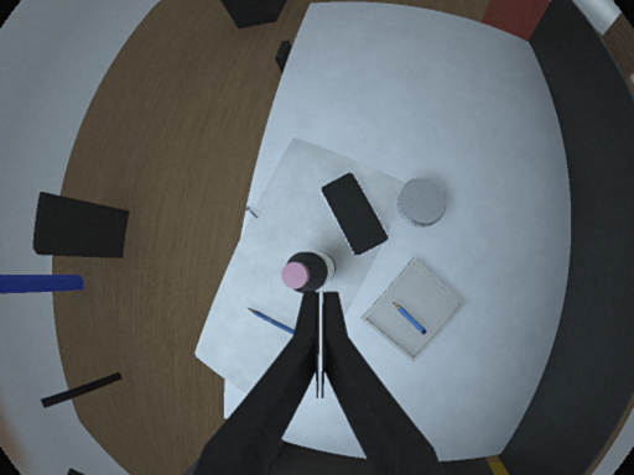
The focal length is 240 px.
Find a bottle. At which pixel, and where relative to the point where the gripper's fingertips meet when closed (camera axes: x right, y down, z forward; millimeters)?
[316, 269], offset (-2, 8, 196)

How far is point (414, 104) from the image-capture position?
1.352ft

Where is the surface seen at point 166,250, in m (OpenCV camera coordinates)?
(-1.085, 0.094, 1.464)

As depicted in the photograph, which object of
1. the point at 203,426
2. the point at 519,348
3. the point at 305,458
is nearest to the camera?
the point at 519,348

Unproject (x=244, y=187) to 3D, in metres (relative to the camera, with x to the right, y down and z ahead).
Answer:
(-0.441, -0.305, 1.369)

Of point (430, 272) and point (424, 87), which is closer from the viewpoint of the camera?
point (430, 272)

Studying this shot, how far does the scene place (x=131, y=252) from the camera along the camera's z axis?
1.55 meters

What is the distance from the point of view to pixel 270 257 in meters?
0.44

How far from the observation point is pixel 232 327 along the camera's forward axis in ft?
1.47

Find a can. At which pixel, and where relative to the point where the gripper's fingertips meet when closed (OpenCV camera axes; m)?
(421, 202), offset (0.172, -0.090, 0.269)

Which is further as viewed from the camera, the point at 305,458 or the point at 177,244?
the point at 177,244

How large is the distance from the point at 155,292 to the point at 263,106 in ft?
5.12

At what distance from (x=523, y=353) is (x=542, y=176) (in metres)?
0.39

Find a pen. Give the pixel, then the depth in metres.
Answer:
(273, 322), 0.422 metres

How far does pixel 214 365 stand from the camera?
1.479 feet

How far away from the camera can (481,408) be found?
1.080 ft

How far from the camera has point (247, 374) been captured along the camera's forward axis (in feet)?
1.43

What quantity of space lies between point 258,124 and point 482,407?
67.40 inches

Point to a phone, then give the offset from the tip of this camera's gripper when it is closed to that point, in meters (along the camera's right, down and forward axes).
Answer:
[354, 214], offset (0.065, -0.071, 0.316)

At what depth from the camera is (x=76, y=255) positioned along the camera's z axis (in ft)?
3.60

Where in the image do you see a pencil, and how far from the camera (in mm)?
(410, 318), 374 mm

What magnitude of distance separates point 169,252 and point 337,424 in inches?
61.41
